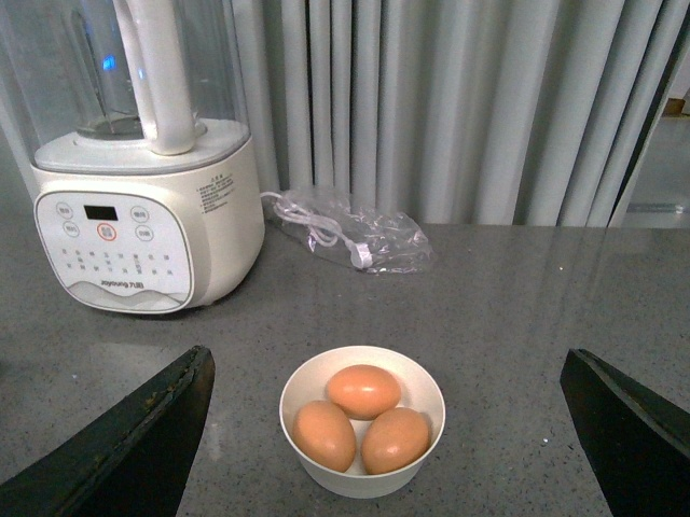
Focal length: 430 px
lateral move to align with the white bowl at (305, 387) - 1.6 in to the left
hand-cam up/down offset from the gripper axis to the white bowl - 7.2 in down
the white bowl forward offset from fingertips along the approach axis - 6.6 in
